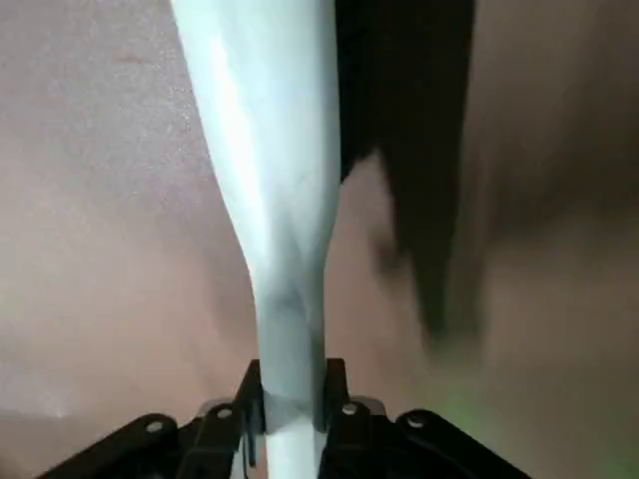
> What distance separates the surface at x=71, y=201 from the surface at x=556, y=454, in centimeters? Reply in plain English.
Estimated: 32.4 cm.
> distance from camera to the surface at x=556, y=454, in centimeters? Reply in plain English.
Roughly 24.2 cm from the viewpoint.
> Is it the case that the surface at x=417, y=213 is closer to the camera than the surface at x=597, y=31? Write 1 for yes and 0 for no.
0
> Which is nearest the camera out of the surface at x=445, y=209 and the surface at x=137, y=270? Reply in plain English.
The surface at x=445, y=209 is nearer.
> I want to know how far the surface at x=78, y=248 is from the camera. [centimeters] Reply in plain English.
Maybe 22.3 cm.
> Estimate the camera's range to the surface at x=71, y=201. [centimeters] Reply in plain English.
Somewhere near 20.2 cm.
> Report the point-to-point distance between the surface at x=137, y=270 and the surface at x=417, y=213. [centimeters] Reply in plain English.
Approximately 16.1 cm.
